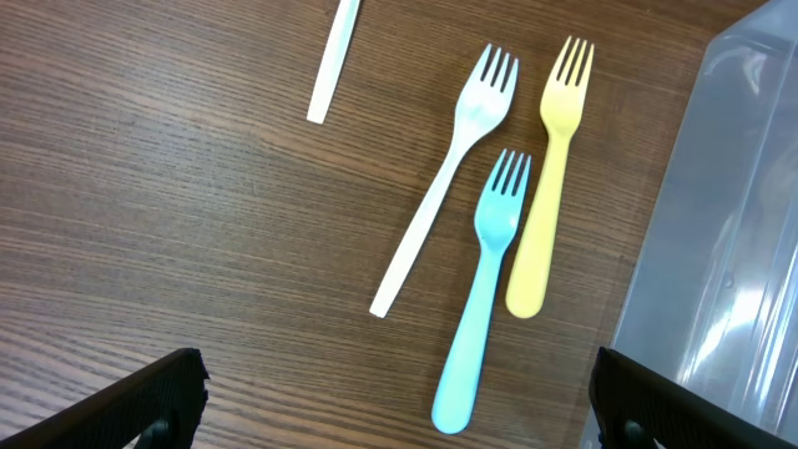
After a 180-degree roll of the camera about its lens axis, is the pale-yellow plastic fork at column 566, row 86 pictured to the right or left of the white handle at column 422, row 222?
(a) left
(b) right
a
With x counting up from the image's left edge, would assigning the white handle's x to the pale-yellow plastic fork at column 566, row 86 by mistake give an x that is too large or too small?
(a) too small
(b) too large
a
